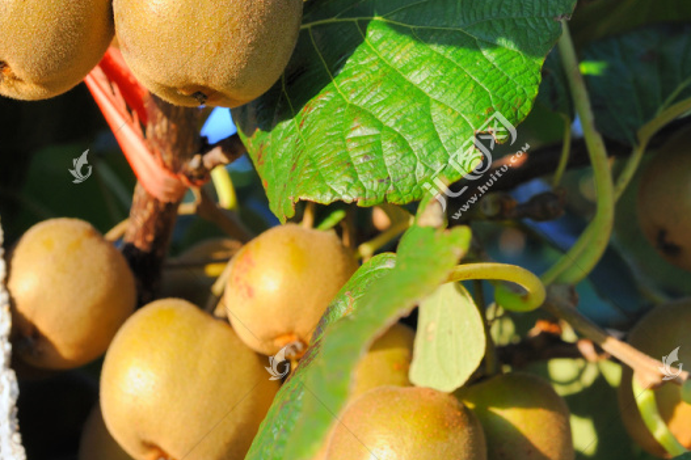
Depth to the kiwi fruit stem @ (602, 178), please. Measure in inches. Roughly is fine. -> 19 in.
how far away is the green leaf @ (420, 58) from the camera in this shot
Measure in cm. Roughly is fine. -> 42 cm.
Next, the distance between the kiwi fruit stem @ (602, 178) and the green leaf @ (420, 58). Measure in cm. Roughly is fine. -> 9 cm.
